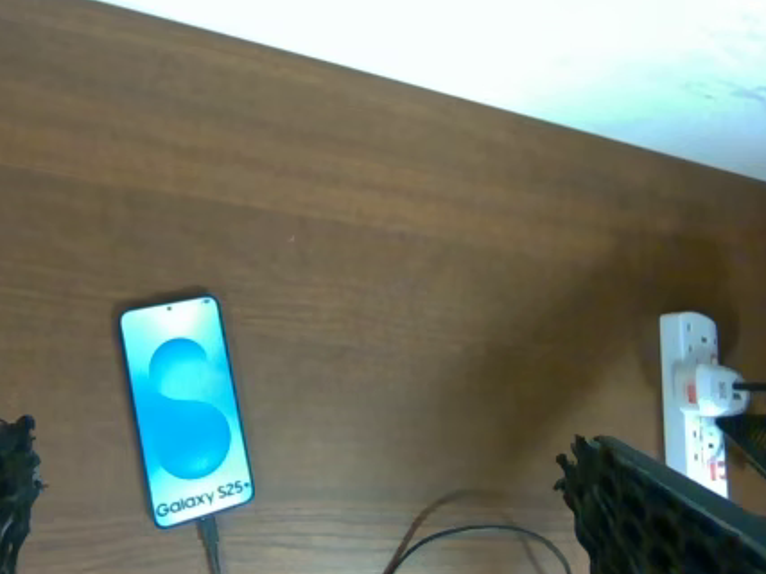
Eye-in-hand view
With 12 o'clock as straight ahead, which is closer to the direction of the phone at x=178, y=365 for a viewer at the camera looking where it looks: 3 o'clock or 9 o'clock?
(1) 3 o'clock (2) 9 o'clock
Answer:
2
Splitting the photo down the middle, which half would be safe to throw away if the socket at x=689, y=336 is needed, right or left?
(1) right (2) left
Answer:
2
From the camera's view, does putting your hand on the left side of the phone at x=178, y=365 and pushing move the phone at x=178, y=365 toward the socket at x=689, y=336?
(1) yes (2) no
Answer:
1
